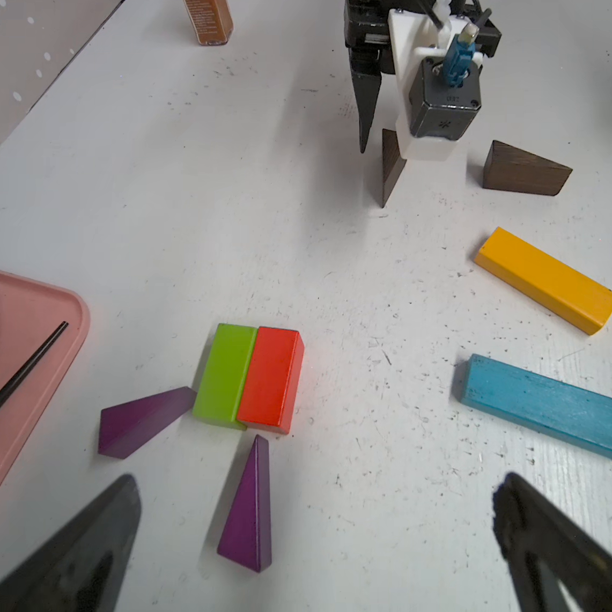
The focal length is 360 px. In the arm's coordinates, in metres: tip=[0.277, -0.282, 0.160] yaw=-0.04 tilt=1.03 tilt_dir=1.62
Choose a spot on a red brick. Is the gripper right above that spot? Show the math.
Red brick: at (268, 380)
Going straight down, the gripper lands at: (352, 507)
Offset right in the picture ≈ -0.048 m
Offset up in the picture ≈ 0.066 m
Picture right, in the arm's axes = (cos(yaw), sin(yaw)) = (cos(-0.04), sin(-0.04)) = (0.999, -0.040)
Picture up, in the arm's axes = (-sin(yaw), cos(yaw)) = (0.040, 0.999)
Move = offset right · picture right + offset up · picture up = -0.048 · (0.999, -0.040) + 0.066 · (0.040, 0.999) = (-0.045, 0.068) m
Target = tip + move = (0.277, -0.282) + (-0.045, 0.068) = (0.232, -0.214) m
Distance to move = √((-0.045)² + 0.068²) = 0.082 m
Lined up (within 0.02 m)? 0.082 ≥ 0.02, so no
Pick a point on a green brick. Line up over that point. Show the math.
Green brick: at (225, 376)
Going straight down, the gripper lands at: (352, 507)
Offset right in the picture ≈ -0.078 m
Offset up in the picture ≈ 0.070 m
Picture right, in the arm's axes = (cos(yaw), sin(yaw)) = (cos(-0.04), sin(-0.04)) = (0.999, -0.040)
Picture up, in the arm's axes = (-sin(yaw), cos(yaw)) = (0.040, 0.999)
Move = offset right · picture right + offset up · picture up = -0.078 · (0.999, -0.040) + 0.070 · (0.040, 0.999) = (-0.075, 0.073) m
Target = tip + move = (0.277, -0.282) + (-0.075, 0.073) = (0.202, -0.209) m
Distance to move = √((-0.075)² + 0.073²) = 0.105 m
Lined up to begin with (within 0.02 m)? 0.105 ≥ 0.02, so no
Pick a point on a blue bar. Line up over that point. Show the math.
Blue bar: at (543, 406)
Going straight down, the gripper lands at: (352, 507)
Offset right in the picture ≈ 0.119 m
Offset up in the picture ≈ 0.049 m
Picture right, in the arm's axes = (cos(yaw), sin(yaw)) = (cos(-0.04), sin(-0.04)) = (0.999, -0.040)
Picture up, in the arm's axes = (-sin(yaw), cos(yaw)) = (0.040, 0.999)
Move = offset right · picture right + offset up · picture up = 0.119 · (0.999, -0.040) + 0.049 · (0.040, 0.999) = (0.121, 0.044) m
Target = tip + move = (0.277, -0.282) + (0.121, 0.044) = (0.398, -0.238) m
Distance to move = √(0.121² + 0.044²) = 0.129 m
Lined up to begin with (within 0.02 m)? 0.129 ≥ 0.02, so no
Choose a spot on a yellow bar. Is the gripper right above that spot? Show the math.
Yellow bar: at (548, 280)
Going straight down, the gripper lands at: (352, 507)
Offset right in the picture ≈ 0.148 m
Offset up in the picture ≈ 0.129 m
Picture right, in the arm's axes = (cos(yaw), sin(yaw)) = (cos(-0.04), sin(-0.04)) = (0.999, -0.040)
Picture up, in the arm's axes = (-sin(yaw), cos(yaw)) = (0.040, 0.999)
Move = offset right · picture right + offset up · picture up = 0.148 · (0.999, -0.040) + 0.129 · (0.040, 0.999) = (0.153, 0.123) m
Target = tip + move = (0.277, -0.282) + (0.153, 0.123) = (0.430, -0.159) m
Distance to move = √(0.153² + 0.123²) = 0.196 m
Lined up (within 0.02 m)? 0.196 ≥ 0.02, so no
